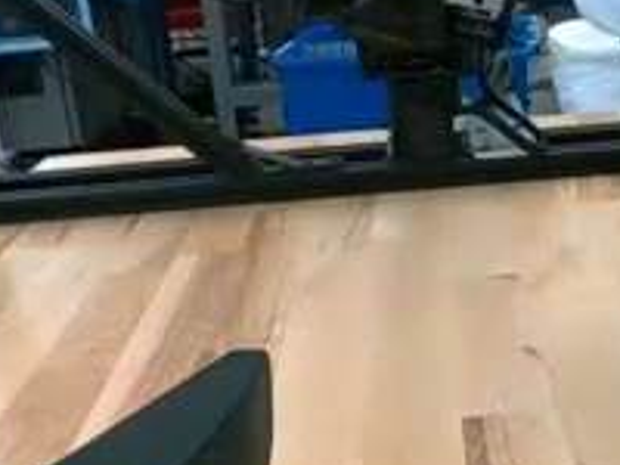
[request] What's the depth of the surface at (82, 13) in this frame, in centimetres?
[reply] about 256.3 centimetres
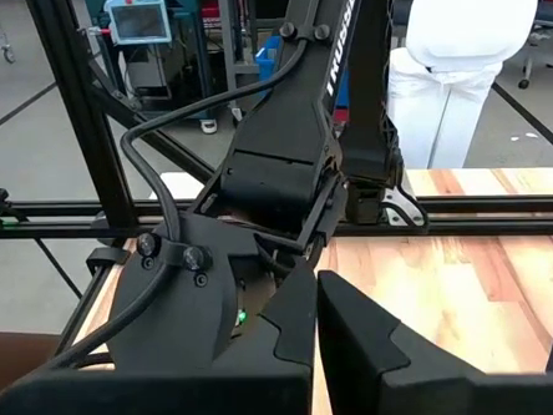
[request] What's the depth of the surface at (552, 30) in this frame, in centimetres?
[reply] about 278.8 centimetres
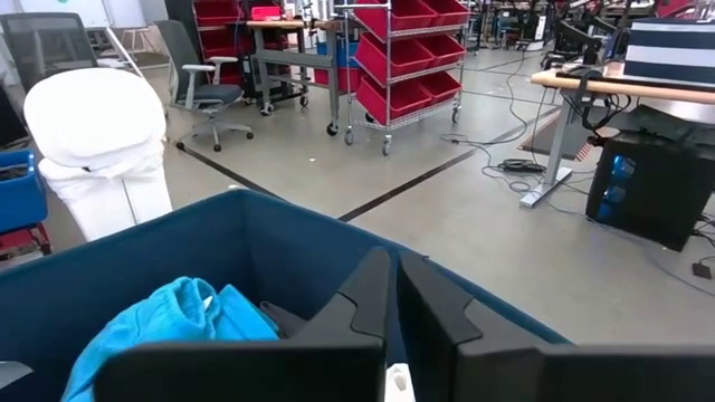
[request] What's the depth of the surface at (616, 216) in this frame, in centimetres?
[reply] about 197.2 centimetres
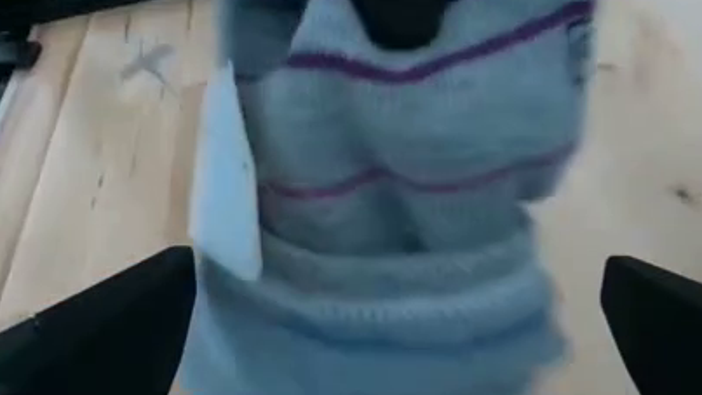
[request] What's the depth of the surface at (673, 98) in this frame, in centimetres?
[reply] about 30.6 centimetres
